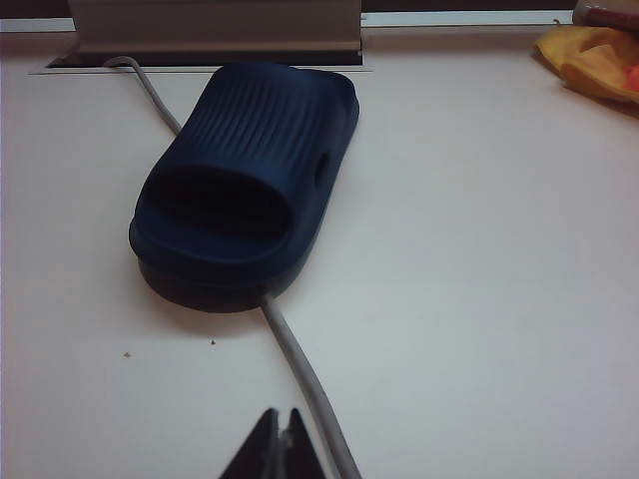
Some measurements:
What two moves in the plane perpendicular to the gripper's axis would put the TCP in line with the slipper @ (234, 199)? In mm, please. Go 50 millimeters to the left and 40 millimeters down.
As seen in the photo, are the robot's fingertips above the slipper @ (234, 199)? No.
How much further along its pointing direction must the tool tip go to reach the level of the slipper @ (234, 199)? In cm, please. Roughly 18.1 centimeters ahead of the tips.
